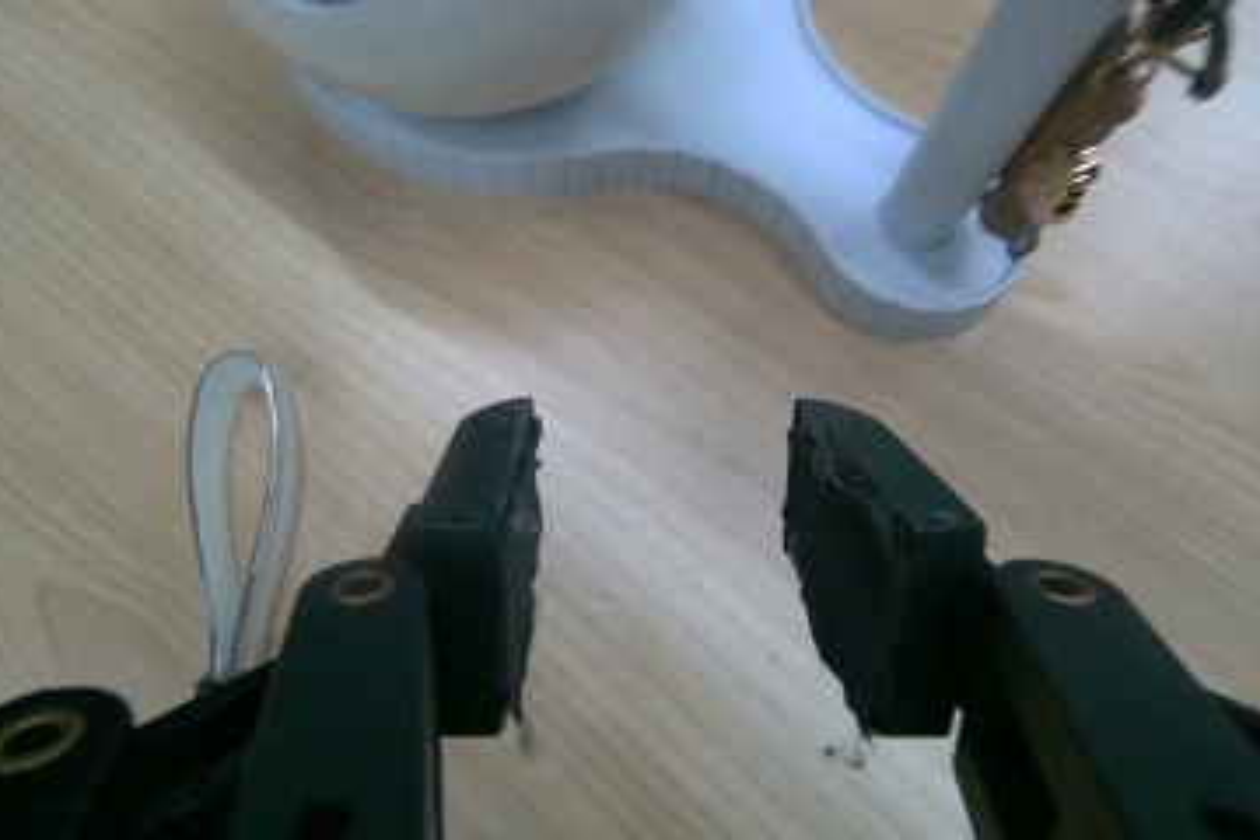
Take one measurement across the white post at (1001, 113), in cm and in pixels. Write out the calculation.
Actual size: about 1.8 cm
Opposite edges: (957, 79), (1026, 132)
Apparent size = sqrt((1026 - 957)^2 + (132 - 79)^2) = 87 px
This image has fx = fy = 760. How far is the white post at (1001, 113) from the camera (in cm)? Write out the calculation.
Depth = focal length * actual size / apparent size = 760 * 1.8 / 87 = 15.7 cm
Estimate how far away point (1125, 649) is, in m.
0.061
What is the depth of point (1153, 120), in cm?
22.6
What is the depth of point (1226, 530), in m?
0.182
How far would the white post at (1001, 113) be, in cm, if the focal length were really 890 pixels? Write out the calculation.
Depth = focal length * actual size / apparent size = 890 * 1.8 / 87 = 18.4 cm
